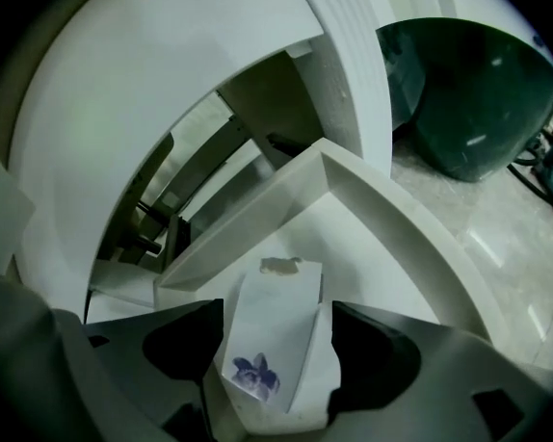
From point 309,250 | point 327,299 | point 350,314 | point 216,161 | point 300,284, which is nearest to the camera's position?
point 350,314

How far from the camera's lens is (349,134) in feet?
0.372

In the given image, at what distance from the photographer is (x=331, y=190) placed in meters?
0.149

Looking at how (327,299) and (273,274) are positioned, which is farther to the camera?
(327,299)

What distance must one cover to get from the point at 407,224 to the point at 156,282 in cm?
25.3

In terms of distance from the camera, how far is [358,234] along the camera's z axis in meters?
0.125

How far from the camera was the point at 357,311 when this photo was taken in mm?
60

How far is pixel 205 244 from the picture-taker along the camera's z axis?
0.431 ft

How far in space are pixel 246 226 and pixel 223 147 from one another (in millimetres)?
460

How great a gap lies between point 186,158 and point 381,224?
0.568 meters

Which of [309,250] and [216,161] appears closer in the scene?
[309,250]

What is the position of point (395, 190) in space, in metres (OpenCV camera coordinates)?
(0.073, -0.020, 0.075)

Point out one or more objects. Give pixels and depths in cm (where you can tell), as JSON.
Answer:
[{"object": "open white drawer", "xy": [376, 199], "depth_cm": 8.9}, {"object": "white packet", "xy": [275, 305]}]

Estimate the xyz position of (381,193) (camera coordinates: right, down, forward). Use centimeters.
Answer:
(6.6, -1.9, 8.1)

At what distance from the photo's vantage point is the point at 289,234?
15.5 centimetres

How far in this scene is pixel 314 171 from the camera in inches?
5.04

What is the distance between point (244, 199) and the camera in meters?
0.128

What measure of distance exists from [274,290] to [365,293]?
0.081 meters
